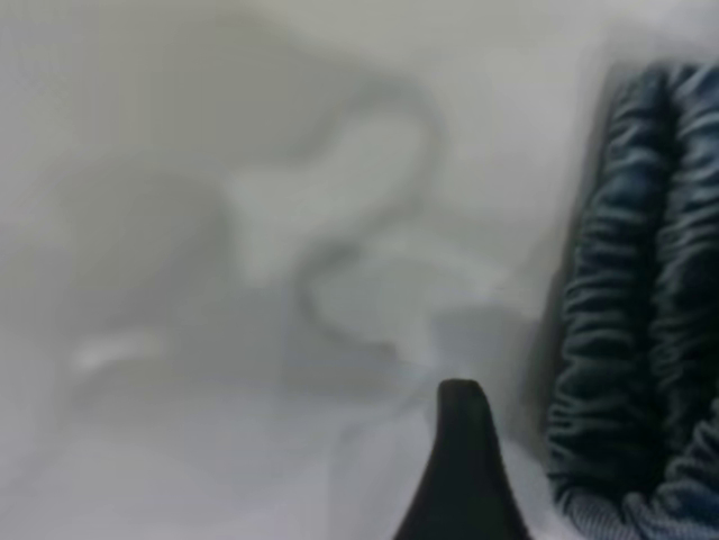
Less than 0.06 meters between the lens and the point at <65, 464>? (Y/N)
N
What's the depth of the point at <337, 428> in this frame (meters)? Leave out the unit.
0.131
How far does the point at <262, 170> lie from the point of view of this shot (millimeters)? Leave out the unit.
123
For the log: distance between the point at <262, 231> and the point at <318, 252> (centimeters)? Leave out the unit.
1.3
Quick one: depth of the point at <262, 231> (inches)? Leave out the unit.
4.8
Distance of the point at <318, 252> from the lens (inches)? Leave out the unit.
5.1
